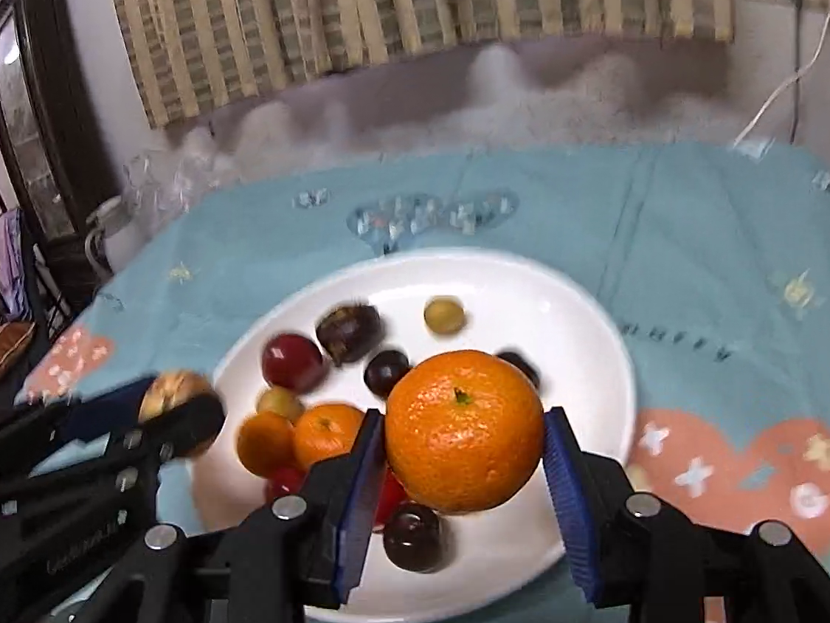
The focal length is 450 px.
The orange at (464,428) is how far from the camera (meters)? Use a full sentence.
Relative to the camera, the orange at (464,428) sits at a depth of 0.103 meters.
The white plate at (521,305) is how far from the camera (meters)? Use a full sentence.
Relative to the camera, the white plate at (521,305) sits at a depth of 0.293 meters.
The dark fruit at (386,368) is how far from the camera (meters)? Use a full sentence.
Relative to the camera, the dark fruit at (386,368) sits at a depth of 0.256 meters.
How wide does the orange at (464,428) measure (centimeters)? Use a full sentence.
Edge to edge, the orange at (464,428) spans 3.9 centimeters.
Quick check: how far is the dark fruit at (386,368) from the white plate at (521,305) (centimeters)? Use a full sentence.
The dark fruit at (386,368) and the white plate at (521,305) are 9.7 centimeters apart.
